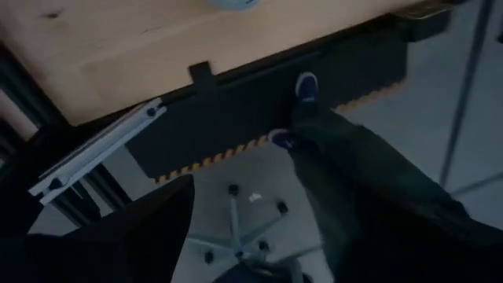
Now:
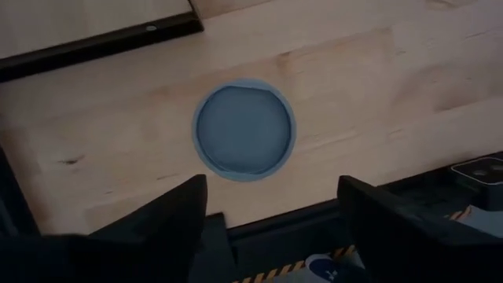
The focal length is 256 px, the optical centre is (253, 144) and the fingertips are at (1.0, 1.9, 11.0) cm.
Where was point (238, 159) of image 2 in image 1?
out of view
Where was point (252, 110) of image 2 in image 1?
out of view
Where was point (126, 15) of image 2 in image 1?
out of view
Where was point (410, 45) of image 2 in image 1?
out of view
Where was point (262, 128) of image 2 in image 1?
out of view
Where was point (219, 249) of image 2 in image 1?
[208, 92]
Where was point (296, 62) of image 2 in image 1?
out of view
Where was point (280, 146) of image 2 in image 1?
out of view
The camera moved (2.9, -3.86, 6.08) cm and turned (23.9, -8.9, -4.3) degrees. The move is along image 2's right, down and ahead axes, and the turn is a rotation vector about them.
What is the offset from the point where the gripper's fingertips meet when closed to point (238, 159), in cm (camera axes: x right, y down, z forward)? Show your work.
Same point in image 1: out of view, so can't triangulate
Depth ≈ 16.9 cm
Right of the camera = (x - centre x) * depth / focal length = (238 - 253) * 16.9 / 256 = -1.0 cm
Down from the camera = (y - centre y) * depth / focal length = (159 - 144) * 16.9 / 256 = 1.0 cm
Offset = (right, down, depth) - fingertips = (-1.0, 1.0, 16.9) - (1.0, 1.9, 11.0) = (-2.0, -0.9, 5.9) cm
Is that point where the fingertips would close? no
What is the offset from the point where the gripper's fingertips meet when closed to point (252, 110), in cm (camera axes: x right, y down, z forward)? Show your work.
Same point in image 1: out of view, so can't triangulate
Depth ≈ 16.4 cm
Right of the camera = (x - centre x) * depth / focal length = (252 - 253) * 16.4 / 256 = -0.1 cm
Down from the camera = (y - centre y) * depth / focal length = (110 - 144) * 16.4 / 256 = -2.2 cm
Offset = (right, down, depth) - fingertips = (-0.1, -2.2, 16.4) - (1.0, 1.9, 11.0) = (-1.1, -4.1, 5.4) cm
Is that point where the fingertips would close? no
